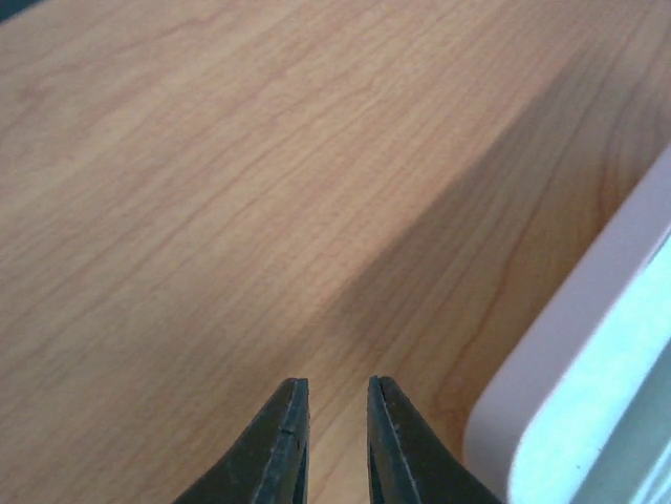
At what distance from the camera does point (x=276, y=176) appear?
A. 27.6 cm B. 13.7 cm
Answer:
B. 13.7 cm
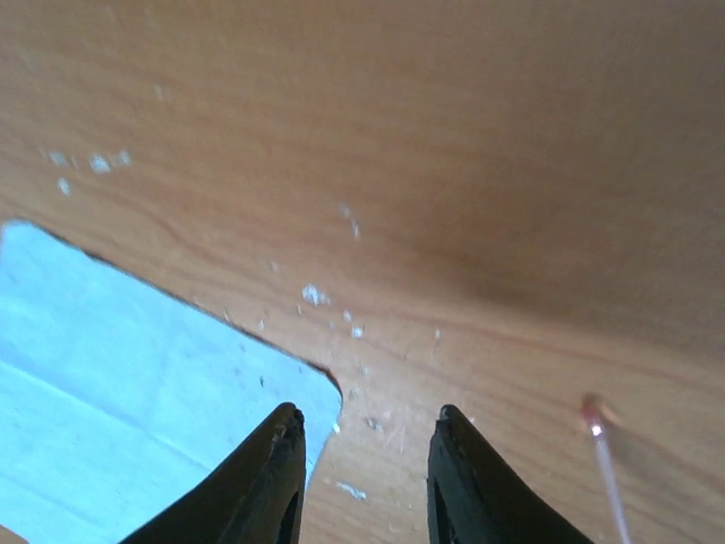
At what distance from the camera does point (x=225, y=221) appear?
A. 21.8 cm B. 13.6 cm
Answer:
B. 13.6 cm
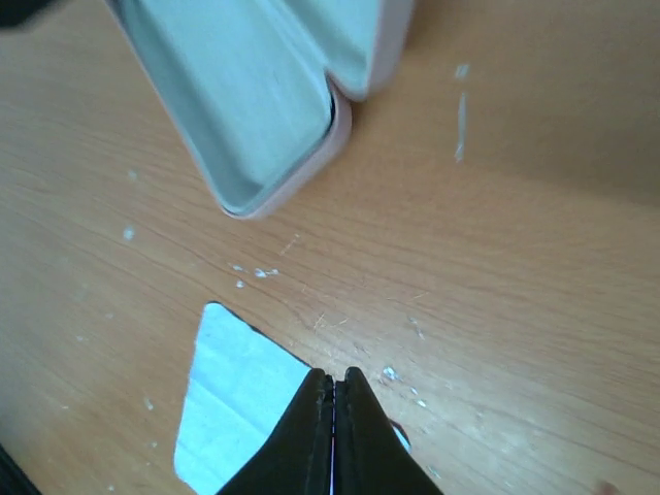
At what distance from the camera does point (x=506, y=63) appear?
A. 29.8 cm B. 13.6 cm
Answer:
B. 13.6 cm
